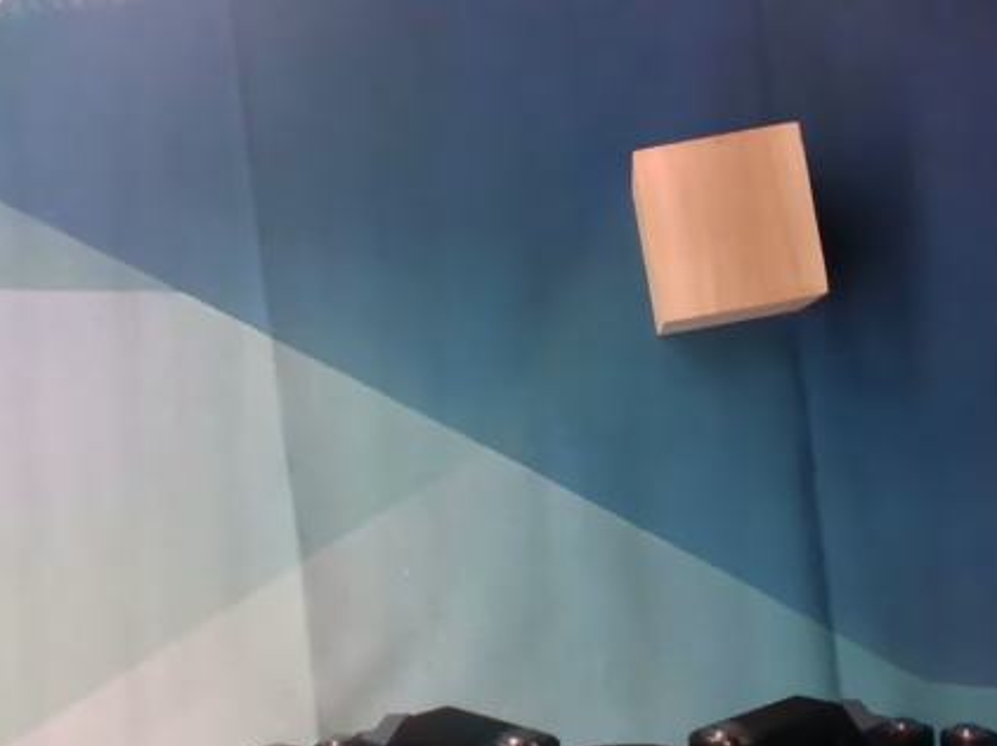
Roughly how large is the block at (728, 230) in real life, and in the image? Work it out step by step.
Physical span ≈ 6.4 cm
Edge pixels: (712, 138), (744, 320)
Span in the image = √((744 − 712)² + (320 − 138)²) = 185 px
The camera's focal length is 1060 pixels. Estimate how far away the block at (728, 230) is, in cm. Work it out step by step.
Distance = focal length × physical span ÷ span in the image = 1060 × 6.4 ÷ 185 = 36.7 cm
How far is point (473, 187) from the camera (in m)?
0.43
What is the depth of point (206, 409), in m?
0.43
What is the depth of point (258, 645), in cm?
42.7
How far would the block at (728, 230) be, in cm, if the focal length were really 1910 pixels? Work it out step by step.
Distance = focal length × physical span ÷ span in the image = 1910 × 6.4 ÷ 185 = 66.1 cm
